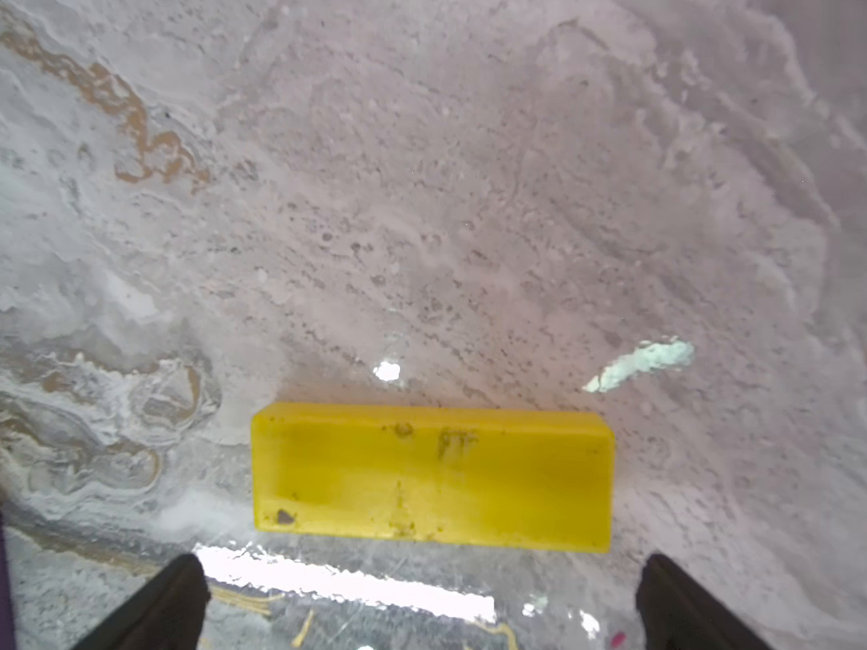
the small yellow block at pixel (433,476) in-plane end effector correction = right: 0.4 centimeters / up: 0.7 centimeters
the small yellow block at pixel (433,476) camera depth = 11.1 centimeters
